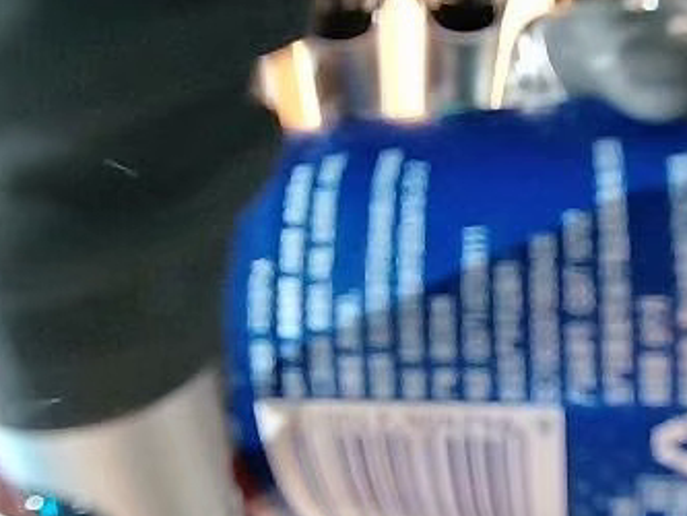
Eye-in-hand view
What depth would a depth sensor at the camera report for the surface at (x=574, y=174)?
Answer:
8.5 centimeters.
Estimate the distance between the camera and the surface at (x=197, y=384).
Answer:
7.2 centimeters.
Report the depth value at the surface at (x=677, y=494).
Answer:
8.0 centimeters.
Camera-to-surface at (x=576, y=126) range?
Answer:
8.9 centimeters.
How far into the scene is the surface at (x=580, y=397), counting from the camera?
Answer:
7.9 centimeters.
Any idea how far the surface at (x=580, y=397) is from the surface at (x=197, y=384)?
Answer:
4.7 centimeters.
